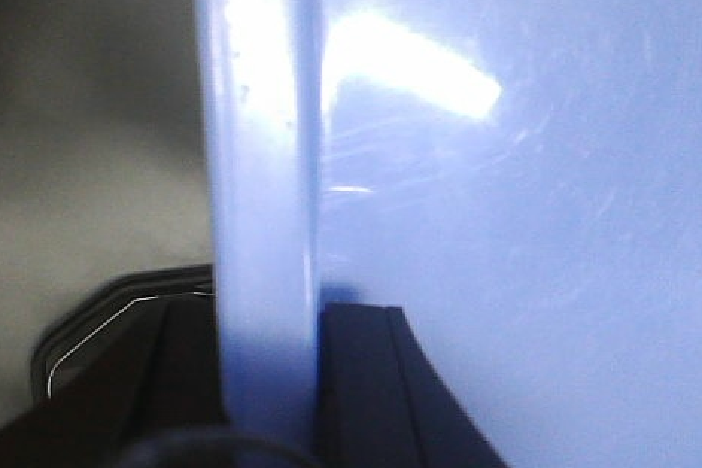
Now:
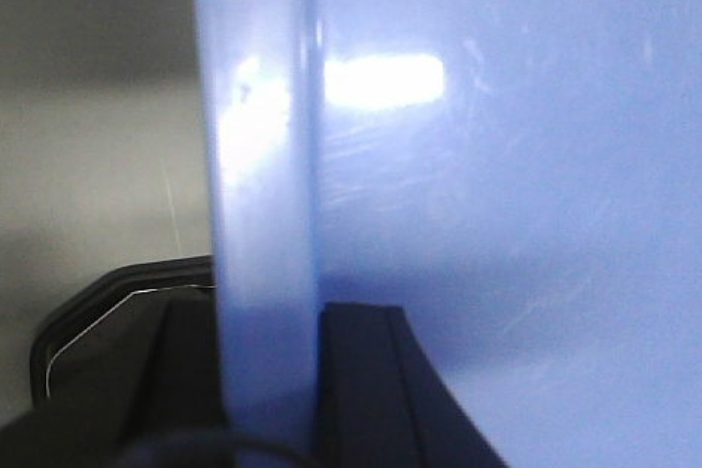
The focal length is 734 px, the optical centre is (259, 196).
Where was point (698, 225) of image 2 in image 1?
[699, 233]
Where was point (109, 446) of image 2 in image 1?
on the gripper
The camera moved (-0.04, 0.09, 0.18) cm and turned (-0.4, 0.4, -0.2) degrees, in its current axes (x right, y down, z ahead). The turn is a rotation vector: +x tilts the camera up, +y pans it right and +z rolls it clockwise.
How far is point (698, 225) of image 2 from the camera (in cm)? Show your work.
Same point in image 1: (699, 233)
Lens distortion: small
Corrected for the turn = (699, 233) rotated by (0.4, -0.4, 0.2) degrees = (692, 229)
Disparity in x = 692 − 698 = -6 px, too small to triangulate
Estimated depth ≈ 14.7 cm
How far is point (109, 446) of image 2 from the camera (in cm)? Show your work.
Same point in image 1: it moves with the camera, so can't triangulate
Estimated depth ≈ 7.4 cm
